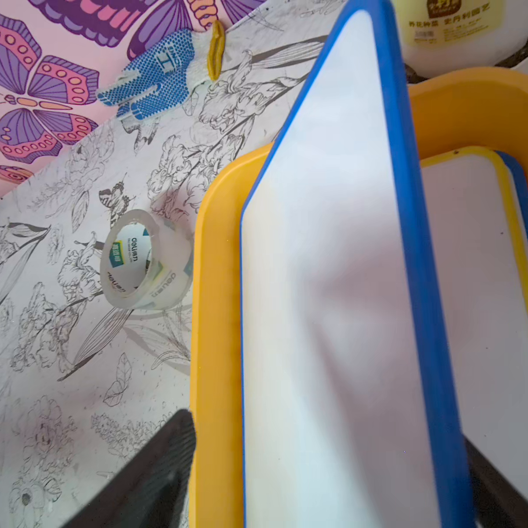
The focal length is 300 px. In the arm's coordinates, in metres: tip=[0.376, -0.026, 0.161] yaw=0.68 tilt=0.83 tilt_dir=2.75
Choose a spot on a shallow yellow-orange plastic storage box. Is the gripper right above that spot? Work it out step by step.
Shallow yellow-orange plastic storage box: at (494, 108)
Spot straight below the gripper: (398, 376)
Gap right in the picture ≈ 0.076 m
Gap up in the picture ≈ 0.148 m
Picture right, in the arm's axes = (cos(yaw), sin(yaw)) = (cos(0.68), sin(0.68)) = (0.778, 0.629)
Picture up, in the arm's axes = (-sin(yaw), cos(yaw)) = (-0.629, 0.778)
Move = gap right × picture right + gap up × picture up = 0.076 × (0.778, 0.629) + 0.148 × (-0.629, 0.778) = (-0.034, 0.163) m
Goal = tip + move = (0.376, -0.026) + (-0.034, 0.163) = (0.342, 0.137) m
Length of the move = √((-0.034)² + 0.163²) = 0.167 m
Lined up (within 0.02 m)? 0.167 ≥ 0.02, so no
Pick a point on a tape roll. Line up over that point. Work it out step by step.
Tape roll: at (133, 250)
Spot straight below the gripper: (398, 376)
Gap right in the picture ≈ -0.304 m
Gap up in the picture ≈ 0.122 m
Picture right, in the arm's axes = (cos(yaw), sin(yaw)) = (cos(0.68), sin(0.68)) = (0.778, 0.629)
Picture up, in the arm's axes = (-sin(yaw), cos(yaw)) = (-0.629, 0.778)
Move = gap right × picture right + gap up × picture up = -0.304 × (0.778, 0.629) + 0.122 × (-0.629, 0.778) = (-0.313, -0.096) m
Goal = tip + move = (0.376, -0.026) + (-0.313, -0.096) = (0.063, -0.122) m
Length of the move = √((-0.313)² + (-0.096)²) = 0.327 m
Already lined up (within 0.02 m)? 0.327 ≥ 0.02, so no
